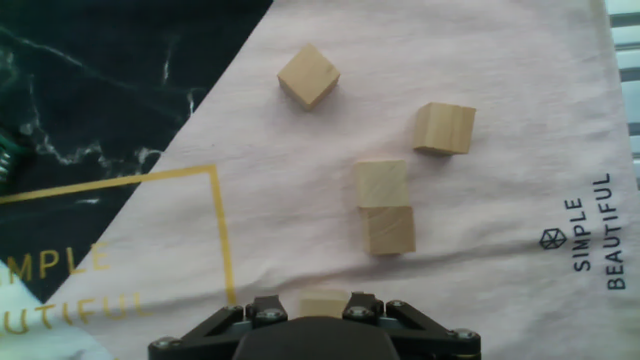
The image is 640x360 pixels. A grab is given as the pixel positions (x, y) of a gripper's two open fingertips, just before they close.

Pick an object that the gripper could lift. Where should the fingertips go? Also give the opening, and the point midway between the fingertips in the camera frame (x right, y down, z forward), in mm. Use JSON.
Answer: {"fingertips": [[401, 125], [476, 138]], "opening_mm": 53, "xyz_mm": [81, -31, 314]}

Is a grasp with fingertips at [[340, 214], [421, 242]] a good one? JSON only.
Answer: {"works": true}

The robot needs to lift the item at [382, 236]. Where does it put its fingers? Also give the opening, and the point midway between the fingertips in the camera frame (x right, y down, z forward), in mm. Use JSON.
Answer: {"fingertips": [[341, 212], [420, 199]], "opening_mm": 55, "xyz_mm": [40, 21, 312]}

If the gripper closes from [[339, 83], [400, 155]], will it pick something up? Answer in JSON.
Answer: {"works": false, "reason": "finger_hits_object"}

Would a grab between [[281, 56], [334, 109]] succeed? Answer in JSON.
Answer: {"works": true}

